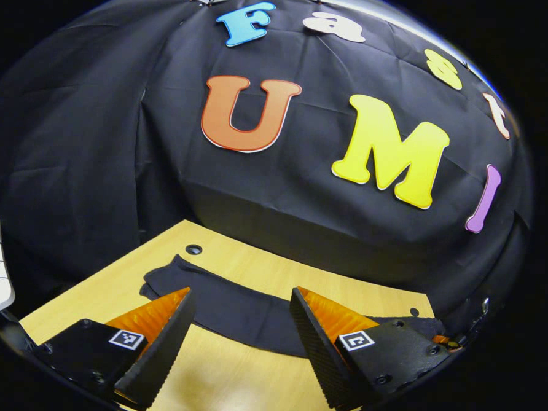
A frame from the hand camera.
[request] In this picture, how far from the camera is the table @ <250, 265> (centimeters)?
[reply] about 58.5 cm
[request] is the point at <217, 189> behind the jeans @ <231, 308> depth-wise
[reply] yes
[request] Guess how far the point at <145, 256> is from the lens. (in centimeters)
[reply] about 47.5 cm
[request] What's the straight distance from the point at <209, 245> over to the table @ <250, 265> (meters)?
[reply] about 0.161 m
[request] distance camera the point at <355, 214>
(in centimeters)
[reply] about 55.0 cm
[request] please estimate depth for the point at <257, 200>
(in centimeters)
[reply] about 60.4 cm
